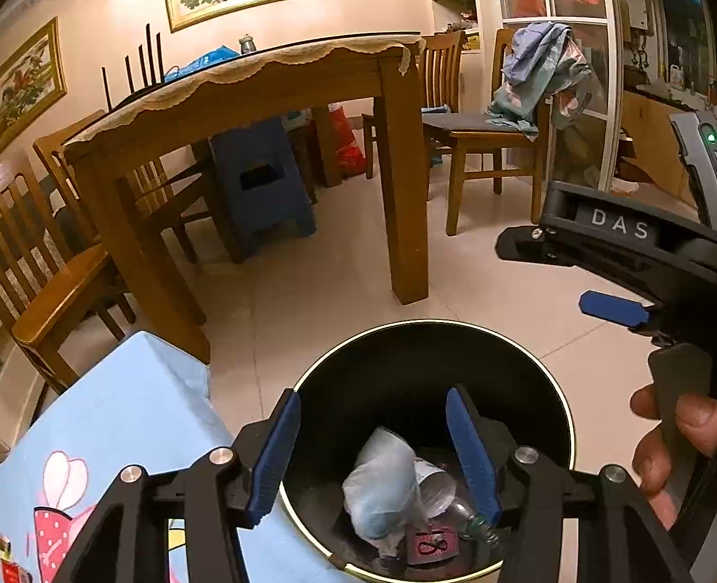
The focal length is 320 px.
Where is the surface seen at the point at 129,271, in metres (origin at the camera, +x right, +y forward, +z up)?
(-0.571, 0.651, 0.059)

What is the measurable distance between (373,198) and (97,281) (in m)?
1.377

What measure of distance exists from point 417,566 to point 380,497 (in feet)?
0.342

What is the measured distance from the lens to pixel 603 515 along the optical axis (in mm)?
42

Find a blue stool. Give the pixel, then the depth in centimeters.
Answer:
(260, 178), 126.6 centimeters

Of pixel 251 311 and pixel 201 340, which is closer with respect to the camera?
pixel 201 340

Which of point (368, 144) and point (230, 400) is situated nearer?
point (230, 400)

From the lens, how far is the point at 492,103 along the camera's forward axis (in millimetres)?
1210

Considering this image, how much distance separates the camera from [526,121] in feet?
3.324

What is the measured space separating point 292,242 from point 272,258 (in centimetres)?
13.5

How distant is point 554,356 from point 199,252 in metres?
1.648

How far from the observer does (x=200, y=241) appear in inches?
65.14

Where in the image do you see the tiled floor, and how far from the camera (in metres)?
(338, 266), 1.217 metres

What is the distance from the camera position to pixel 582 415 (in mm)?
591

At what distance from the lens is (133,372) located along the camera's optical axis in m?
0.267

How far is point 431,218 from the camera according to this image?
141.7 cm

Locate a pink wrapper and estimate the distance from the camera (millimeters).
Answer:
[432,547], 267 millimeters

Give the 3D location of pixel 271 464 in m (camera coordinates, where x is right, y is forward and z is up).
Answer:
(-0.024, 0.076, -0.047)

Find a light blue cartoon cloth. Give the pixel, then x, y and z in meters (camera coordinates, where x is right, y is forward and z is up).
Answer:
(124, 424), at (-0.216, 0.216, -0.116)

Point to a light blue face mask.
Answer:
[384, 498]

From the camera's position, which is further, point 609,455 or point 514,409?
point 609,455

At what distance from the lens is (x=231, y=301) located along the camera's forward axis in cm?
115.4

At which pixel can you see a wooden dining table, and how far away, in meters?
(264, 94), 0.539 meters
